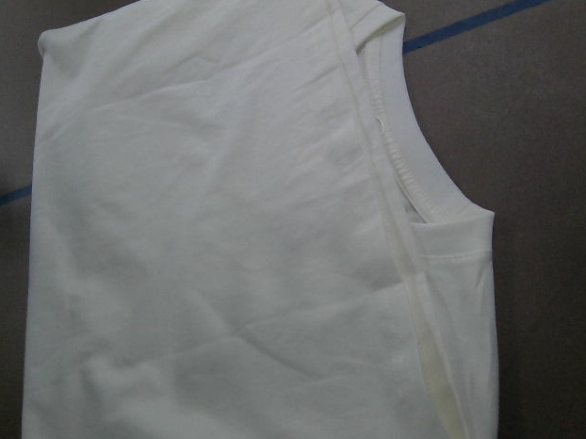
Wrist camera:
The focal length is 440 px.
How far does the camera sit from pixel (184, 237)?
A. 8.8 inches B. 12.8 inches
B. 12.8 inches
Quick one: depth of pixel (152, 35)?
A. 16.5 inches B. 10.2 inches
A. 16.5 inches
How much distance separates the camera from pixel (31, 158)?
A. 25.0 inches B. 55.4 inches C. 16.8 inches D. 37.2 inches
C. 16.8 inches
camera to pixel (550, 182) distance pls
A. 6.5 inches B. 9.8 inches
B. 9.8 inches
Pixel (31, 158) to pixel (152, 35), how far?
A. 6.6 inches B. 0.9 inches C. 1.7 inches D. 3.4 inches
A. 6.6 inches
is pixel (127, 307) closer than 20 inches to the camera
A. Yes B. No
A. Yes
